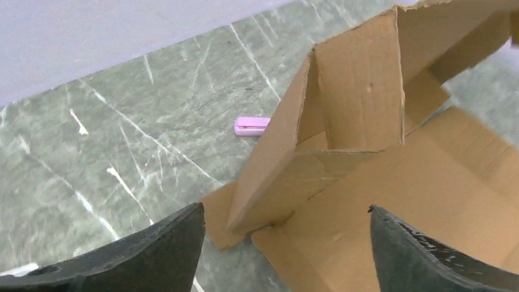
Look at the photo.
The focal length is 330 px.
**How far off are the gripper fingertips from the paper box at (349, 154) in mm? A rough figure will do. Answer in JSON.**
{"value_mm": 52}

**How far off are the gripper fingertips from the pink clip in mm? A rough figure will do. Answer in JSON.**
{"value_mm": 267}

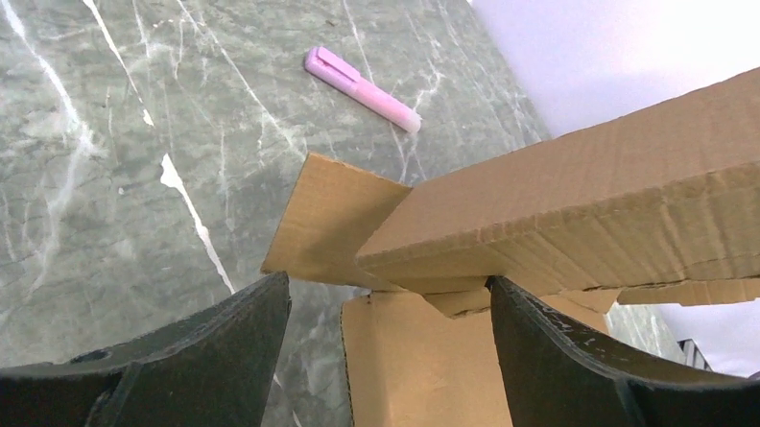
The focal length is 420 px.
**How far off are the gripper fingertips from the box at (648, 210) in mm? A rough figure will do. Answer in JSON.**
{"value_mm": 85}

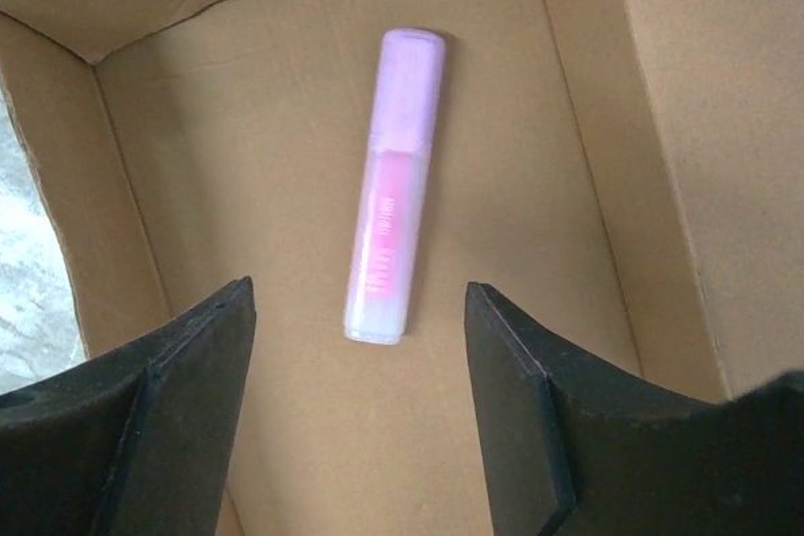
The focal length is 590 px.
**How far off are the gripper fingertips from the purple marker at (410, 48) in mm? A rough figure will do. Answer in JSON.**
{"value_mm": 104}

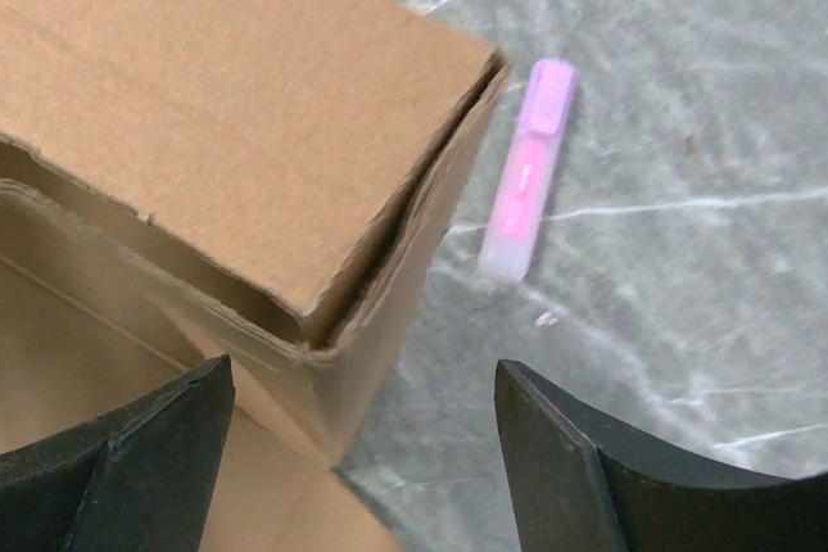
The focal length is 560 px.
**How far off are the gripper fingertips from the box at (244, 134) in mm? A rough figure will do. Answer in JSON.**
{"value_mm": 80}

